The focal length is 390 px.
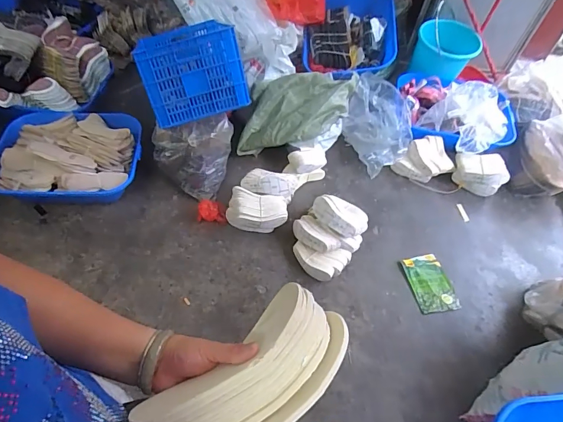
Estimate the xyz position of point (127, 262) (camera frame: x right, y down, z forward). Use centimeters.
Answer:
(-64.4, 21.3, 158.6)

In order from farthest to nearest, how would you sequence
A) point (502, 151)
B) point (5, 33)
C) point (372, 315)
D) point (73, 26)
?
point (73, 26) > point (502, 151) > point (5, 33) > point (372, 315)

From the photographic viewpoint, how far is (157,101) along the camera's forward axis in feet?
5.21

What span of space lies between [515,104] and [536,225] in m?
0.73

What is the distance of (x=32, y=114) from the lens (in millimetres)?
1841

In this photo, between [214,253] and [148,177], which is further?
[148,177]

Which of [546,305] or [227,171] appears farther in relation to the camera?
[227,171]

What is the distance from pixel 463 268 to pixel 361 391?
2.448 feet

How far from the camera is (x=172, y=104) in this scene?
1593mm

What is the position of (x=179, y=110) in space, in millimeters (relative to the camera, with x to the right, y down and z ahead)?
(-427, -420, 1601)

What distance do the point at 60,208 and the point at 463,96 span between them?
81.19 inches

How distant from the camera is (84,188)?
5.260ft

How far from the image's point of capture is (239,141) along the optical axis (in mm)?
2013

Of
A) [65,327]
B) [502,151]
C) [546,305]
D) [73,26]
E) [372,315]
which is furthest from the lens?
[73,26]

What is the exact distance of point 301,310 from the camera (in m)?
0.41

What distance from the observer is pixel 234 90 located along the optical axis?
161.3 centimetres

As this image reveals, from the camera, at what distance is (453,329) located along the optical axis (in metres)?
1.56

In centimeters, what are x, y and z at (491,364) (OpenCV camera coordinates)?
(75.6, 55.7, 146.9)

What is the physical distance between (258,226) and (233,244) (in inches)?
5.28

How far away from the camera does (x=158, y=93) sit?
5.114ft

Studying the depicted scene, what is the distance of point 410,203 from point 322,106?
0.65m

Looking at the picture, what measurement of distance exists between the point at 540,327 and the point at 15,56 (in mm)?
2626

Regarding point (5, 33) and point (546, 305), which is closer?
point (546, 305)
